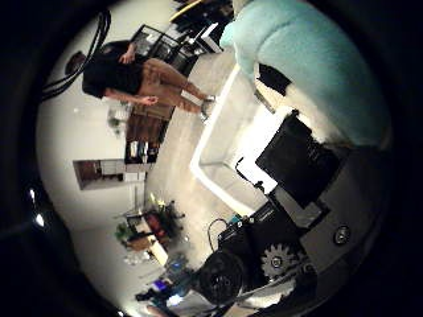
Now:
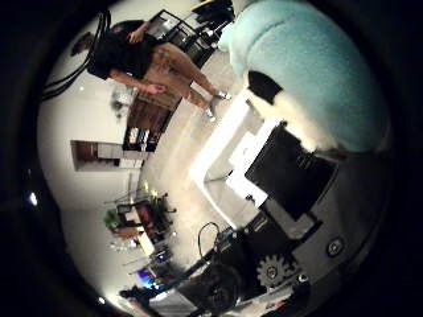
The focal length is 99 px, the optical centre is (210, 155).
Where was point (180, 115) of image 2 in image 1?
[175, 123]
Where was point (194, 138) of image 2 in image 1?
[192, 142]
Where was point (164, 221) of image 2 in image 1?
[174, 227]
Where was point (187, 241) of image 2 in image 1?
[199, 244]
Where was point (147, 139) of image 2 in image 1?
[147, 150]
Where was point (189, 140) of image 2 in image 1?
[187, 145]
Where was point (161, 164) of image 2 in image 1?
[164, 173]
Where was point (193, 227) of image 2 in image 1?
[203, 229]
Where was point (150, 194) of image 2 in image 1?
[157, 204]
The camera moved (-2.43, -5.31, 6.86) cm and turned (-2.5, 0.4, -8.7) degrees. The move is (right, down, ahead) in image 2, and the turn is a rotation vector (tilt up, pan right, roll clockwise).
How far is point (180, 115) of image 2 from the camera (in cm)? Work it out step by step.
Same point in image 1: (175, 123)
Lens distortion: small
With the camera's turn undone = (175, 123) rotated by (2.5, -0.4, 8.7) degrees = (179, 113)
Disparity in y = 113 - 115 = -2 px, too small to triangulate
Estimated depth ≈ 178.9 cm
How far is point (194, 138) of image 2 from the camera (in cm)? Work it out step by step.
Same point in image 1: (192, 142)
Lens distortion: small
With the camera's turn undone = (192, 142) rotated by (2.5, -0.4, 8.7) degrees = (194, 135)
Disparity in y = 135 - 138 = -3 px, too small to triangulate
Estimated depth ≈ 152.0 cm
